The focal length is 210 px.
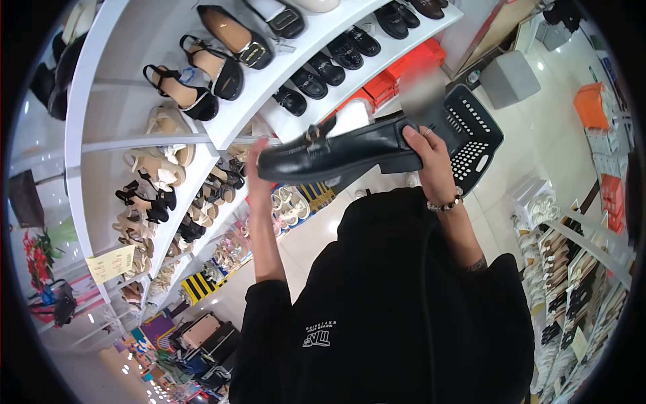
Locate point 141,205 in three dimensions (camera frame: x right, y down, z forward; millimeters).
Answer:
(-726, 22, 578)

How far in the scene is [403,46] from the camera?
0.594 m

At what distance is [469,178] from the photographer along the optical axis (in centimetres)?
80.9

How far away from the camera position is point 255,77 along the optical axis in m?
0.404

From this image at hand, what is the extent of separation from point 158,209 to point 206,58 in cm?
52.7

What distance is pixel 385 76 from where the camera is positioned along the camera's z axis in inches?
35.28

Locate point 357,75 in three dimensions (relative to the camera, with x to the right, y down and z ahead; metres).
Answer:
(0.126, -0.483, 0.696)

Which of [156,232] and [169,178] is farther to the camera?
[156,232]

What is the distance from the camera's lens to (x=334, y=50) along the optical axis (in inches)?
23.33

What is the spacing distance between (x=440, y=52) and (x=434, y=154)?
3.846 feet

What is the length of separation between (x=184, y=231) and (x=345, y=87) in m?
1.142

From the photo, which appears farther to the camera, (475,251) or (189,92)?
(189,92)

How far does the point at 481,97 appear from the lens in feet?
3.434

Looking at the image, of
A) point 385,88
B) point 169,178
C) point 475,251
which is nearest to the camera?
point 475,251

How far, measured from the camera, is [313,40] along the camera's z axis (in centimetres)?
34.6

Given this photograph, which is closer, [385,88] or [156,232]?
[156,232]

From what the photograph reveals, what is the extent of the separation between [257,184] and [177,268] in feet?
4.871

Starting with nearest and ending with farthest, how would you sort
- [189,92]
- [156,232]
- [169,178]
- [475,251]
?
1. [475,251]
2. [189,92]
3. [169,178]
4. [156,232]

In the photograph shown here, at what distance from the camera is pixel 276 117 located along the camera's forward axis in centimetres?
82.0

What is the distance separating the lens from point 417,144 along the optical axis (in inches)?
9.41

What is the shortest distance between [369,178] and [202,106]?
1.210 metres

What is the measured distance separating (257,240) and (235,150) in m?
0.620

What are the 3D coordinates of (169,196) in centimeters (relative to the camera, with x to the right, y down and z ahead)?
(-51.8, -1.2, 55.0)
